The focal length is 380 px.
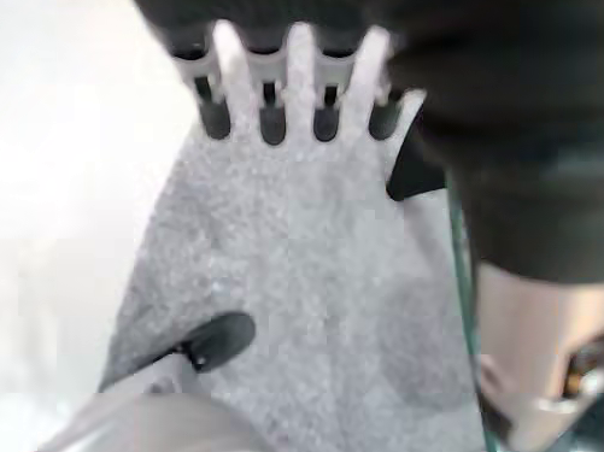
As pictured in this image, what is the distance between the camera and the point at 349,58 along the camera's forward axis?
9.8cm

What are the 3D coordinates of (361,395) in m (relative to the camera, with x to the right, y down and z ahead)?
(0.096, 0.281, 0.611)

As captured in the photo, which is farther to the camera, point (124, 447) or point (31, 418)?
point (31, 418)

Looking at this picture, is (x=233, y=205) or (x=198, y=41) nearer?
(x=198, y=41)

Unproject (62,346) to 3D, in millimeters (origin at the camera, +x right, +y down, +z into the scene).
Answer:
(-377, 190, 579)

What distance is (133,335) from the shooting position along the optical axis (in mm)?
591

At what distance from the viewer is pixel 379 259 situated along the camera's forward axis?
0.677 metres

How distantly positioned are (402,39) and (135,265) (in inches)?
25.45

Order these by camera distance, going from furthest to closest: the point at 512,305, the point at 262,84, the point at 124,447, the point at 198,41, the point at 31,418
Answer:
the point at 31,418 → the point at 124,447 → the point at 262,84 → the point at 198,41 → the point at 512,305

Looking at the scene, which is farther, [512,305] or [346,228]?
[346,228]

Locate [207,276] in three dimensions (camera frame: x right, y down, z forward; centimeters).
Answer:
(-16.0, 8.6, 63.0)

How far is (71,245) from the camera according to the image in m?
0.618

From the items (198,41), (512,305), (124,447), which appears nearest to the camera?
(512,305)

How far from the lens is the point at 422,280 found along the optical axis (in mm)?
678

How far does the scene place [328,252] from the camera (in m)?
0.668

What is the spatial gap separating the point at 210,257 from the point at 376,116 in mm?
519

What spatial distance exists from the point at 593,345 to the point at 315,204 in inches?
24.95

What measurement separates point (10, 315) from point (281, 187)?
0.482 metres

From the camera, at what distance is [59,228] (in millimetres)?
622

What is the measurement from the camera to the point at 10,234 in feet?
2.002

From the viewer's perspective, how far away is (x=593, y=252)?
0.050m

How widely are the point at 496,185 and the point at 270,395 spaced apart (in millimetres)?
618

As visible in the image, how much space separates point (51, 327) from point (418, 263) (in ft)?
2.043
